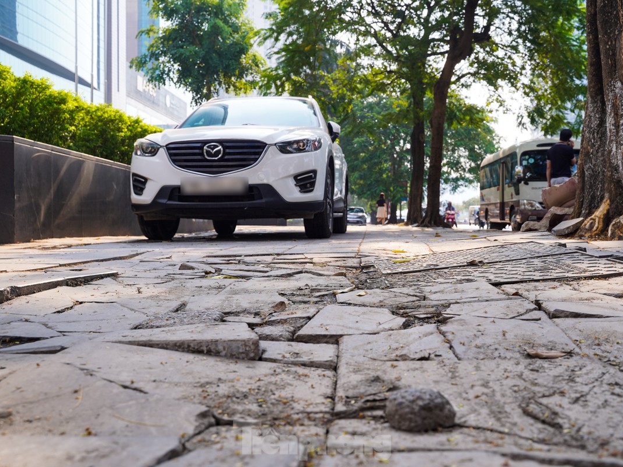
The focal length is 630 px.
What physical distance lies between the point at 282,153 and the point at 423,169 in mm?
13652

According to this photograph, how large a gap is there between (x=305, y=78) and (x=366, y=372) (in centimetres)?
1624

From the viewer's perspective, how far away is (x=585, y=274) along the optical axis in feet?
12.2

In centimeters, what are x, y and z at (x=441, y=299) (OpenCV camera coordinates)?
(63, 32, 306)

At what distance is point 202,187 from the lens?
7193mm

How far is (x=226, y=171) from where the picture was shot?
7189 mm

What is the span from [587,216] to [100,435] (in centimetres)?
697

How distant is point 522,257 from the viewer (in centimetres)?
463

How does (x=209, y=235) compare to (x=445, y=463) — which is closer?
(x=445, y=463)

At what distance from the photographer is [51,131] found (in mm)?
9373

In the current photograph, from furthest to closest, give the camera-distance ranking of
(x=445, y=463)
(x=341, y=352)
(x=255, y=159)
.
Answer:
(x=255, y=159) > (x=341, y=352) > (x=445, y=463)

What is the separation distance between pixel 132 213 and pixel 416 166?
10.6 meters

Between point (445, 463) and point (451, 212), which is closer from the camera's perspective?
point (445, 463)

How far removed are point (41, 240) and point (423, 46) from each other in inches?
451

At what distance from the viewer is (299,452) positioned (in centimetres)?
125

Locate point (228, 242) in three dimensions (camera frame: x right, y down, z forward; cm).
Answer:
(-103, 11, 790)

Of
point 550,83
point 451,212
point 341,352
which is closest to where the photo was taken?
point 341,352

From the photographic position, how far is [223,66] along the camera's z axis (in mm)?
26786

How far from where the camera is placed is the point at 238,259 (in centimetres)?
530

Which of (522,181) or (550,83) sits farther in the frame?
(550,83)

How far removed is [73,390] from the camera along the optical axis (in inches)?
62.5

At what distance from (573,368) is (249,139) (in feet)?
18.7

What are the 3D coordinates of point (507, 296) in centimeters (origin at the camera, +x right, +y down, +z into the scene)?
(94, 30, 303)
